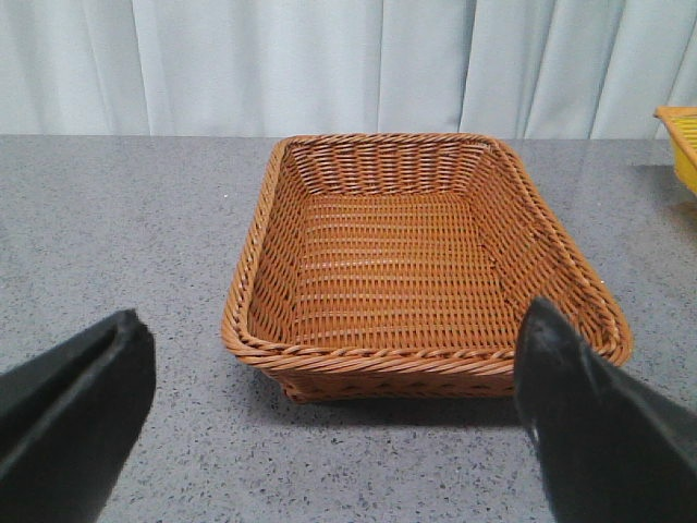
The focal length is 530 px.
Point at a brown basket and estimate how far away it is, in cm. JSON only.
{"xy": [398, 256], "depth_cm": 48.0}
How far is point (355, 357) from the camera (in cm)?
29.2
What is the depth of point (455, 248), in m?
0.490
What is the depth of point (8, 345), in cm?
39.1
